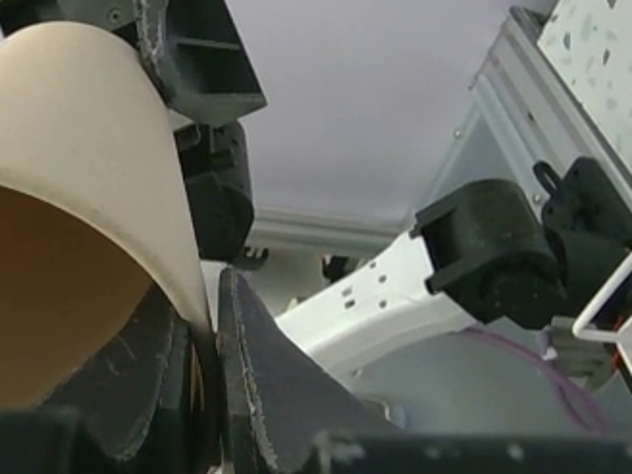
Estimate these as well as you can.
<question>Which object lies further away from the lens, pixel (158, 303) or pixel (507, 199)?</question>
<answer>pixel (507, 199)</answer>
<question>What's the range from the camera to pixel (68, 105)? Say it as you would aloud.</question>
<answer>thirteen centimetres</answer>
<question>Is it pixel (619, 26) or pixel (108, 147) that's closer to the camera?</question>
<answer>pixel (108, 147)</answer>
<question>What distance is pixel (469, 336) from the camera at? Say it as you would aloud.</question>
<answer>seventy-six centimetres</answer>
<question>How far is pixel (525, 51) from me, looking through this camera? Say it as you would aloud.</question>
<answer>seventy-two centimetres</answer>
